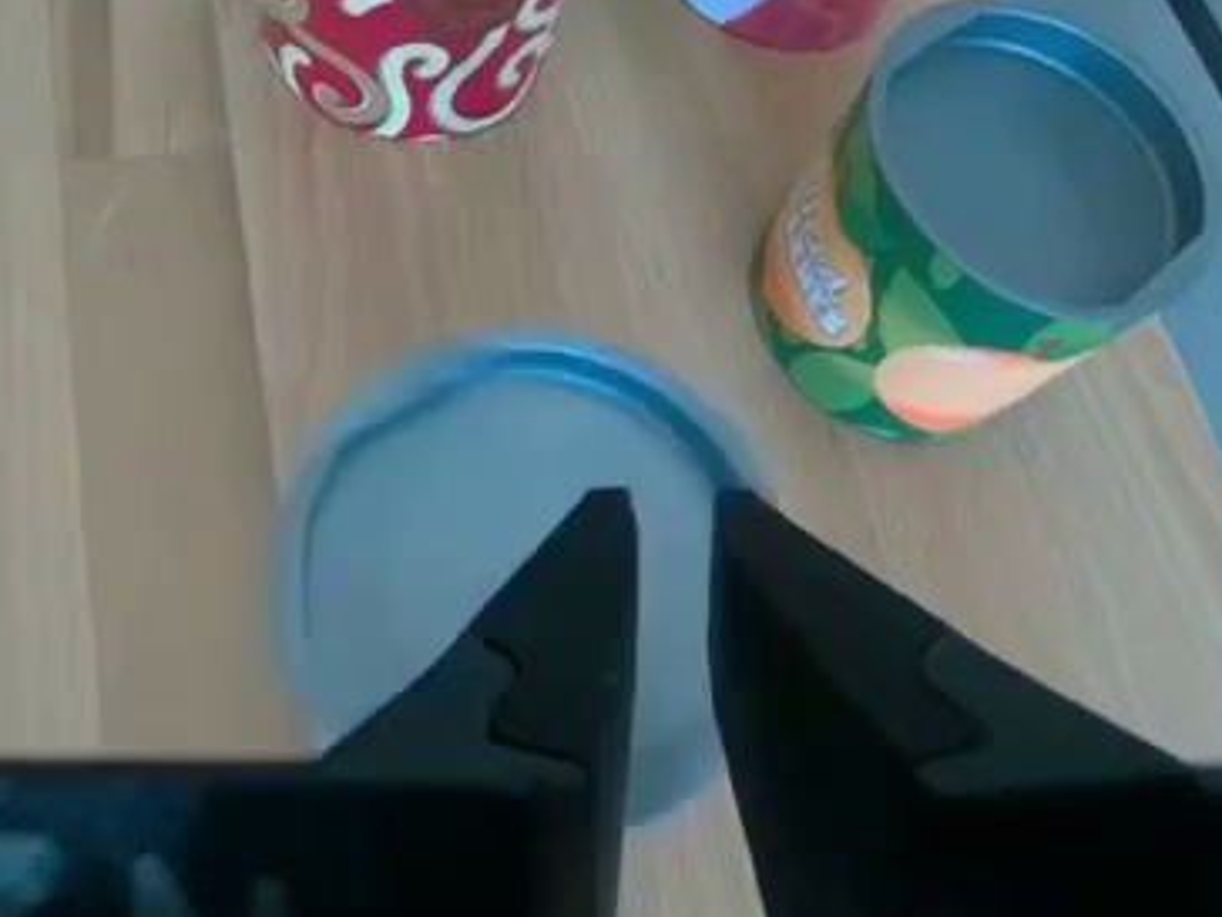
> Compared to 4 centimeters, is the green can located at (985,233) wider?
yes
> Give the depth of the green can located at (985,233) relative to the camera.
From the viewpoint of this photo, the green can located at (985,233) is 17.8 centimeters away.
